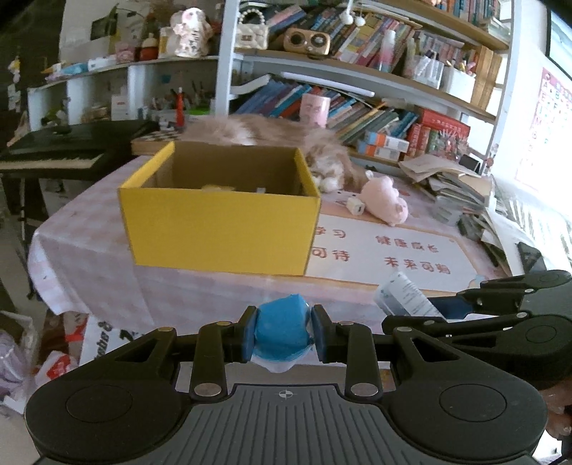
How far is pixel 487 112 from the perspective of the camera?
645mm

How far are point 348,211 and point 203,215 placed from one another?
13.43 inches

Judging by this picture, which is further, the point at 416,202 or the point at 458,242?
the point at 416,202

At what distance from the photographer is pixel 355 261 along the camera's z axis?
0.41m

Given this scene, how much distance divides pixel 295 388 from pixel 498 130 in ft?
3.46

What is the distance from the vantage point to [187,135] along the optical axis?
0.56 meters

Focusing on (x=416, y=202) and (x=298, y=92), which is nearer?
(x=416, y=202)

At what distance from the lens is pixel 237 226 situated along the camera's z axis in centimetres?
30.7

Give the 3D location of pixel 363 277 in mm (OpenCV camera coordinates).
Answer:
(113, 46, 384)

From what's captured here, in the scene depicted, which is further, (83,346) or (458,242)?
(83,346)

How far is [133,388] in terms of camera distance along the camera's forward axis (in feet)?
0.18

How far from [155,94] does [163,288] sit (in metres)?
1.00

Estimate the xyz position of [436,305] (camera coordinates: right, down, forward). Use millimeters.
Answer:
(120, 47, 187)

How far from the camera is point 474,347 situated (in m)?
0.10

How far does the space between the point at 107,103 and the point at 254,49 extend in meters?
0.80

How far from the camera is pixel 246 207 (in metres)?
0.29

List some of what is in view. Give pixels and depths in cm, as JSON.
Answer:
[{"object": "blue packet", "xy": [282, 331], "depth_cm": 12.5}, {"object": "small white cube", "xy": [355, 206], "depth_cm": 53.2}, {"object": "table", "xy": [89, 229], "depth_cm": 37.9}]

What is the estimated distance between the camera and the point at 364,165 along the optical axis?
0.86 m
